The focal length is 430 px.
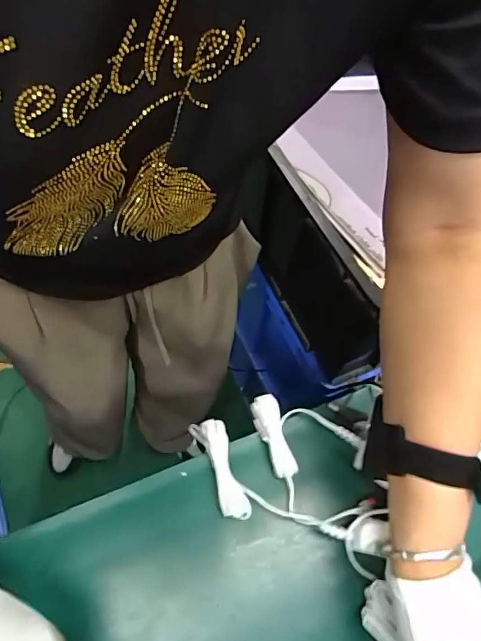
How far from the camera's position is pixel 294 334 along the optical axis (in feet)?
2.267

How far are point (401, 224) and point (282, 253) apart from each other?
15.12 inches

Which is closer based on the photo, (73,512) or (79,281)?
(73,512)

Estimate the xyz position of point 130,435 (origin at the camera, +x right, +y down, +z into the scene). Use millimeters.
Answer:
(-293, 306, 1126)

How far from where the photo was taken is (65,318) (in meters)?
0.521

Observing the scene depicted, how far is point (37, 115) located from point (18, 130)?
11 millimetres

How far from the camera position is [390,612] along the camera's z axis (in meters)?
0.319

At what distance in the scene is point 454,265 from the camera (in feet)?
0.907

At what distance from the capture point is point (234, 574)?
0.353 metres

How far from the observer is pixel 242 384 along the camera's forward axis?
47.47 inches

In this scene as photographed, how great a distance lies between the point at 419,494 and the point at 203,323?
14.26 inches

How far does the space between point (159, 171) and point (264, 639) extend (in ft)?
1.147

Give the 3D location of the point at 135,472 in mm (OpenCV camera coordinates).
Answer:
(-273, 394, 1096)

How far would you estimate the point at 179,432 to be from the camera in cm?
95.4

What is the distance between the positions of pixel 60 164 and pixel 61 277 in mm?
297

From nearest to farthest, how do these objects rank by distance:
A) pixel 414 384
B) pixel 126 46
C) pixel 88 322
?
pixel 126 46 → pixel 414 384 → pixel 88 322

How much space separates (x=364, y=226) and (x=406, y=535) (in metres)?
0.355

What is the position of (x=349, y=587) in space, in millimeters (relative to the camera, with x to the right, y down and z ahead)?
(87, 214, 345)

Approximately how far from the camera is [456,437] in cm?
27.6

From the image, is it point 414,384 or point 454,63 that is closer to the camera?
point 454,63

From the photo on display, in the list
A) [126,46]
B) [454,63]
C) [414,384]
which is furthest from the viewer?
[414,384]

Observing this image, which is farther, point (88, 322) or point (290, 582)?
point (88, 322)

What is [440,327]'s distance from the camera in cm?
28.2
